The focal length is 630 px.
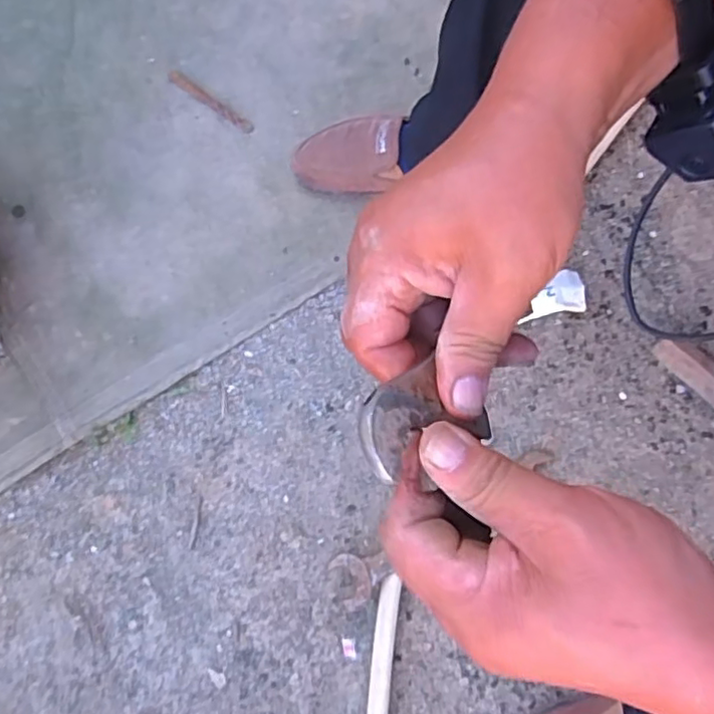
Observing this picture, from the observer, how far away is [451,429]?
0.236m

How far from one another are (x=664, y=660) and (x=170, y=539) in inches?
23.75

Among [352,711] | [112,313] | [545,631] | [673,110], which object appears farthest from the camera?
[112,313]

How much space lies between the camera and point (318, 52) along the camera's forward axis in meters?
0.793

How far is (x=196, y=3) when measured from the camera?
827 millimetres

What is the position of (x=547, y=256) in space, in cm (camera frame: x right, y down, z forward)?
(6.9, -3.7, 22.7)

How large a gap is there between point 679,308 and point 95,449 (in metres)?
0.695

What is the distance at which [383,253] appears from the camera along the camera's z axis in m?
0.234

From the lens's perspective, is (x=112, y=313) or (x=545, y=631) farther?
(x=112, y=313)

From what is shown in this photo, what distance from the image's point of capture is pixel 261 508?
71.2 centimetres

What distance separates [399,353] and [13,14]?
0.862 metres

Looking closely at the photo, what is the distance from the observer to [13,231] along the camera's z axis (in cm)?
76.0

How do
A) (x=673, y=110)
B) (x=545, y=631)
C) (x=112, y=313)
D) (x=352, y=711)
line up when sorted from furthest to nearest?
(x=112, y=313) > (x=352, y=711) > (x=673, y=110) > (x=545, y=631)

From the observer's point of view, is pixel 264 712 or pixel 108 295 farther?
pixel 108 295

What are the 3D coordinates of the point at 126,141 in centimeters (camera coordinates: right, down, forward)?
(-28.8, -27.0, 77.7)

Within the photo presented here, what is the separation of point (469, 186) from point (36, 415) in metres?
0.662

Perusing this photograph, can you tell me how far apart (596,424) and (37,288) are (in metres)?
0.667

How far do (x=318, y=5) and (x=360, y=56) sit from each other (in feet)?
0.279

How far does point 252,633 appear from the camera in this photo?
0.686 metres

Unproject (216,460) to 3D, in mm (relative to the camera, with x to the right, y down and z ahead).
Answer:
(-161, 118, 724)

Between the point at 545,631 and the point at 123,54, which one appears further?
the point at 123,54

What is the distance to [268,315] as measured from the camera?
2.420 ft

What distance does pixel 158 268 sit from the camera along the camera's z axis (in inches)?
29.51
